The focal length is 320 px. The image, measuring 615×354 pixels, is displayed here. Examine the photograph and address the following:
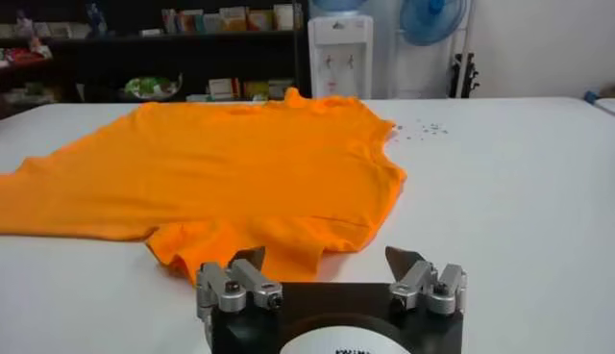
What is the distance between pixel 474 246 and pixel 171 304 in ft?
0.86

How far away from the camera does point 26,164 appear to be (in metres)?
0.47

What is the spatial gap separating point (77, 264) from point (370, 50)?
4.648ft

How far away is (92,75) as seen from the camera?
6.812 ft

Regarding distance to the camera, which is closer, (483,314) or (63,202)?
(483,314)

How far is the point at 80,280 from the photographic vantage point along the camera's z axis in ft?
0.91

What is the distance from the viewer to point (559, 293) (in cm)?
23.6

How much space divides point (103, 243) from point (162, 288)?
0.340 feet

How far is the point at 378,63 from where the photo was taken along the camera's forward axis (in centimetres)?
178.2

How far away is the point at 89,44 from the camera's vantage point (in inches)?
77.61

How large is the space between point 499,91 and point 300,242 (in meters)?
1.92

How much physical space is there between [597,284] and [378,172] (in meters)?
0.22

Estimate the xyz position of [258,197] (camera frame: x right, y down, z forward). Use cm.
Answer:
(-6.2, 2.0, 36.8)

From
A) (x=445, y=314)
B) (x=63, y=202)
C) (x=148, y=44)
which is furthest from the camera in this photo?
(x=148, y=44)

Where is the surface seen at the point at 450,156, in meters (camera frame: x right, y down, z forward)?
(0.187, -0.032, 0.428)

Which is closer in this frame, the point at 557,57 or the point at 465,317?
the point at 465,317

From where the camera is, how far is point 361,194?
0.36 m

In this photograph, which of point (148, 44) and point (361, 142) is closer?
point (361, 142)

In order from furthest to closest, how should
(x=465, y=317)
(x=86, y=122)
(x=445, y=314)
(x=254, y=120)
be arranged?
(x=86, y=122), (x=254, y=120), (x=465, y=317), (x=445, y=314)

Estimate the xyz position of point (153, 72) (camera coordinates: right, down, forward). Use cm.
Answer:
(-100.0, -68.1, 200.0)

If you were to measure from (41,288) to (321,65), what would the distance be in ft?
4.64

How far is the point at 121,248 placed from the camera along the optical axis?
1.016 ft

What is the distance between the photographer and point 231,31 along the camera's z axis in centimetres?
170.8
